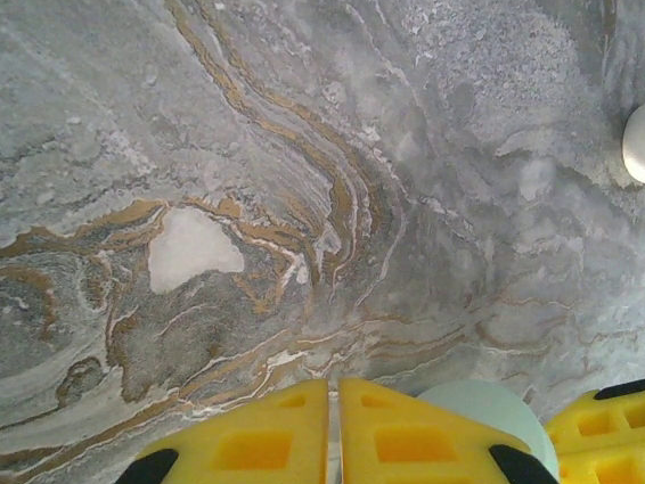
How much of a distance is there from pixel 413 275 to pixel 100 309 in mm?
87

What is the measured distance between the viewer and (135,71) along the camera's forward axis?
89 millimetres

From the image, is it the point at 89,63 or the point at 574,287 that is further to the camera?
the point at 574,287

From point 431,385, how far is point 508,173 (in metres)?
0.08

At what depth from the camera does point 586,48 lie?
7.05 inches

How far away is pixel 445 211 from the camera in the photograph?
142 mm

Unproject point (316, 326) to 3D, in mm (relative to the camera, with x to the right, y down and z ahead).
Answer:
(-2, 22, 120)

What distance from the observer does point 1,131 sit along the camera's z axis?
78 mm

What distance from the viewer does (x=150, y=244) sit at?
0.09 m

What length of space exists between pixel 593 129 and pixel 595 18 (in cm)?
4.5

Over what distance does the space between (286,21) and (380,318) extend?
0.275 feet

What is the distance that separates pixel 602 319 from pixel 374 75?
17.0 centimetres

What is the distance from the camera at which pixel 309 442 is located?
65mm

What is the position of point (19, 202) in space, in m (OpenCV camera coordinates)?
(-0.055, -0.007, 0.080)

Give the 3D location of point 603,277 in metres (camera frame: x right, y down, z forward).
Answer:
(0.132, 0.017, 0.207)

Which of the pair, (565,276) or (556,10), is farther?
(565,276)

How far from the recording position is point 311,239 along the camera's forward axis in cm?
11.6

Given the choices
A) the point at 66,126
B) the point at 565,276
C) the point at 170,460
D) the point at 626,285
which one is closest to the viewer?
the point at 170,460

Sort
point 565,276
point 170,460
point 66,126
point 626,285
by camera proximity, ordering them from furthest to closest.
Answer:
point 626,285
point 565,276
point 66,126
point 170,460

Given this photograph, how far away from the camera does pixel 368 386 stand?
0.275 feet

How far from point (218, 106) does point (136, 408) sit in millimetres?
68

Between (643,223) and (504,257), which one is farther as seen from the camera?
(643,223)

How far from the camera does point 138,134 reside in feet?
0.30
